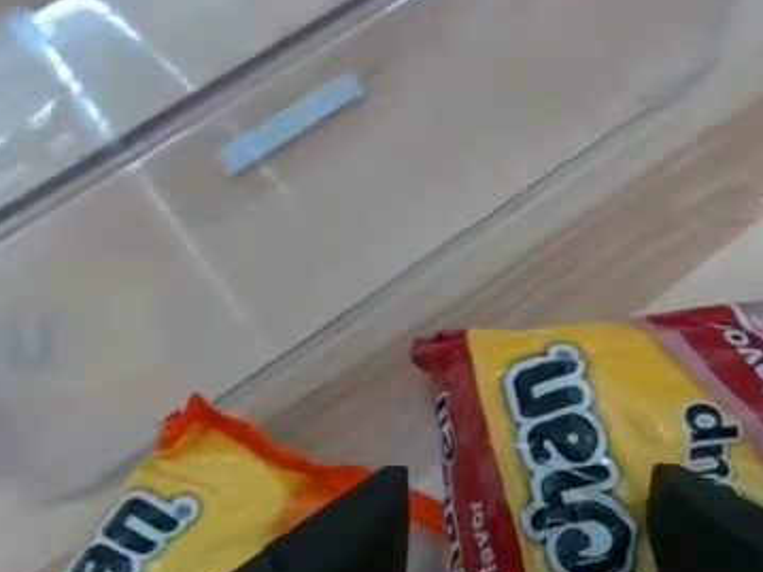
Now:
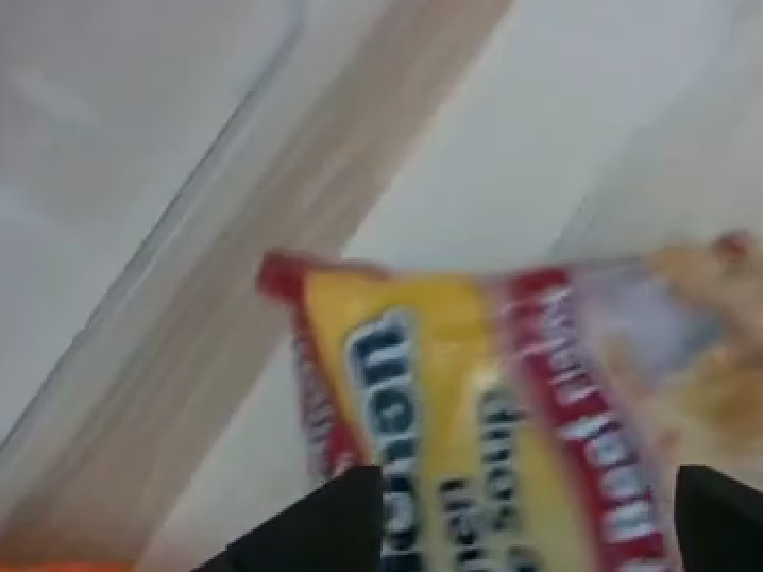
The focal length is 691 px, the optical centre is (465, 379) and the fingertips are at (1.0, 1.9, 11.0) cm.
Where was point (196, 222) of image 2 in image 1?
[569, 187]
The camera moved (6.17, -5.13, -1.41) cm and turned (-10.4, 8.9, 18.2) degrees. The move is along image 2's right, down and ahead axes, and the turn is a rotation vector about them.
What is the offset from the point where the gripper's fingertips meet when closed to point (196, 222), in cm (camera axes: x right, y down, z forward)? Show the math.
Match in image 1: (569, 187)
Lens distortion: small
Corrected for the turn = (569, 187) rotated by (10.4, -8.9, -18.2) degrees = (376, 38)
Parallax in y = 38 - 222 = -184 px
Pixels from centre = 38 - 379 = -341 px
Depth = (focal length * move down - pixels from centre * move ahead) / parallax = (691 * (-5.13) - (-341) * (-1.41)) / (-184) = (-3544.83 - 480.81) / (-184) = -4025.64 / (-184) = 21.9 cm
Right of the camera = (x - centre x) * depth / focal length = (196 - 465) * 21.9 / 691 = -8.5 cm
Down from the camera = (y - centre y) * depth / focal length = (222 - 379) * 21.9 / 691 = -5.0 cm
Offset = (right, down, depth) - fingertips = (-8.5, -5.0, 21.9) - (1.0, 1.9, 11.0) = (-9.5, -6.9, 10.9) cm
Would the fingertips close on that exact spot? no
